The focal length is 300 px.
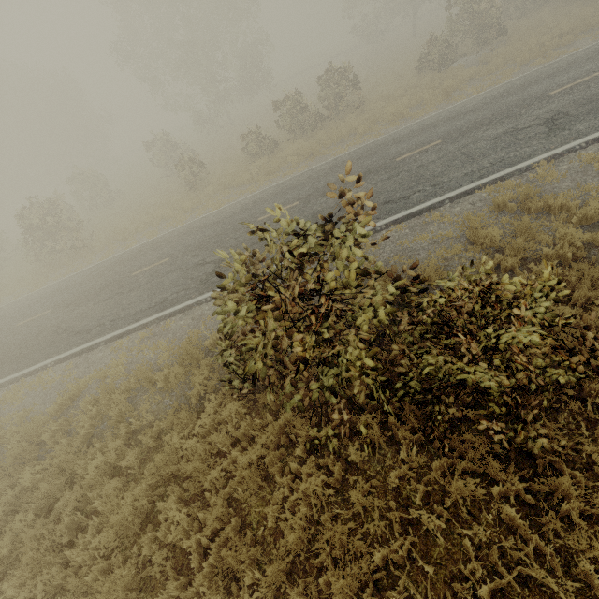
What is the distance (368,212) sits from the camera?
4.23 m

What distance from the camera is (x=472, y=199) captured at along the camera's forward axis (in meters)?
8.46

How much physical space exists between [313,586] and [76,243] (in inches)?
828

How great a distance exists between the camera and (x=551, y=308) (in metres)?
5.30

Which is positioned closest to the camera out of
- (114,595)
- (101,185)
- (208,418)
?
(114,595)

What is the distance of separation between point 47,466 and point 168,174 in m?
25.5

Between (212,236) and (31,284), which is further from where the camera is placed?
(31,284)

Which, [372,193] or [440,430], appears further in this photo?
[440,430]

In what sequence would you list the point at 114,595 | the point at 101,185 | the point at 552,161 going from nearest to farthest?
the point at 114,595, the point at 552,161, the point at 101,185

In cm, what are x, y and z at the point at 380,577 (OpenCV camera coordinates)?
(103, 354, 381)

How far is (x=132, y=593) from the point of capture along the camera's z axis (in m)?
4.24

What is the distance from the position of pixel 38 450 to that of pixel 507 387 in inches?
400

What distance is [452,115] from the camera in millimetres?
12891

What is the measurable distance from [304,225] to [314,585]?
182 inches

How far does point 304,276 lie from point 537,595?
4607 millimetres

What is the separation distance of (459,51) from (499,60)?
24.0 feet

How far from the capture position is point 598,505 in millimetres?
3510

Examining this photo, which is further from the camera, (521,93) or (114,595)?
(521,93)

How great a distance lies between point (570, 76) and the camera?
1142 cm

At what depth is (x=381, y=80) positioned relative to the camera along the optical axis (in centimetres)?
2364
